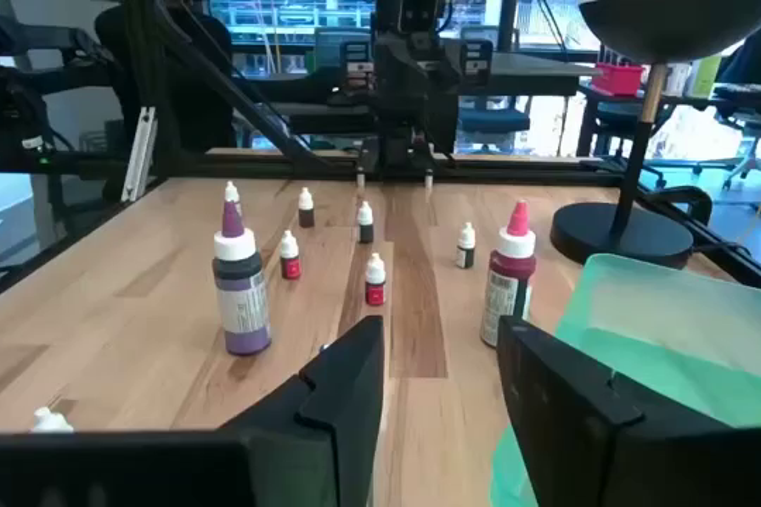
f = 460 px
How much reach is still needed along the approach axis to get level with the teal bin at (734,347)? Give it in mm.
206
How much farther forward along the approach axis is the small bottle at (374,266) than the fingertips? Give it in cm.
28.1
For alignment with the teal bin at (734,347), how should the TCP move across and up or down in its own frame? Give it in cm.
24.4 to the right, then 13.3 down
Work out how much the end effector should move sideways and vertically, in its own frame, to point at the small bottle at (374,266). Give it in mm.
36 to the left, then 97 down
